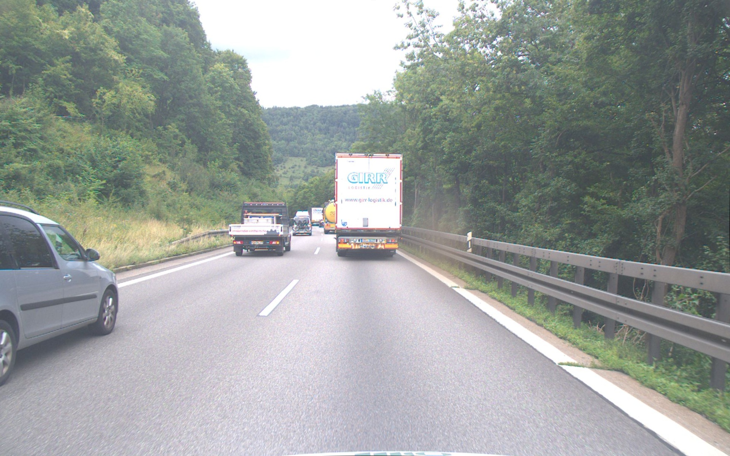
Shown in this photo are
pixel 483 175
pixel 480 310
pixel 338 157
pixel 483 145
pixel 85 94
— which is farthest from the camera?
pixel 85 94

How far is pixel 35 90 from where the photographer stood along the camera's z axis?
51.8m

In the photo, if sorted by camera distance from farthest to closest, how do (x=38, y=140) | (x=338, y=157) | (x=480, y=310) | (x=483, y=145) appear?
(x=38, y=140)
(x=483, y=145)
(x=338, y=157)
(x=480, y=310)

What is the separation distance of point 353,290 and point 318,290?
79cm

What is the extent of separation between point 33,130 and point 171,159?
23.5m

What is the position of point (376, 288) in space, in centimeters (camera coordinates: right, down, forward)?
(12, 139, 1397)

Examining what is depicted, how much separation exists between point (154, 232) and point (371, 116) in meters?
50.8

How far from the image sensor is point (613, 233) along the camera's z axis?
715 inches

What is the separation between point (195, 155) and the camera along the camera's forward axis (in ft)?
248

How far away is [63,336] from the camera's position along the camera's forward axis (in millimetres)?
6625

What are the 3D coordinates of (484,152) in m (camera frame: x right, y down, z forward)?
(6.61, -4.00, 35.73)

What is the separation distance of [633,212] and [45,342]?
15.4 m

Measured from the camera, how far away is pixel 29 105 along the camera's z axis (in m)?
49.5

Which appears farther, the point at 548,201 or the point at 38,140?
the point at 38,140

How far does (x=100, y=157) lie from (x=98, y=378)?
48945mm

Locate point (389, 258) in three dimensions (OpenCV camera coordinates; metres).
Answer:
(0.76, 1.28, 24.45)

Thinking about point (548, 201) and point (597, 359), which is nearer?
point (597, 359)

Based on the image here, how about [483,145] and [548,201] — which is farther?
[483,145]

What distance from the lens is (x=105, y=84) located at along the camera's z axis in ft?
214

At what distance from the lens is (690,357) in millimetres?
7188

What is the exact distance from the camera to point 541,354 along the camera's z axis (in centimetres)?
731

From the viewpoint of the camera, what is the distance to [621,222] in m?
18.5

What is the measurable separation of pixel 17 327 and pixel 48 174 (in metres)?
47.0
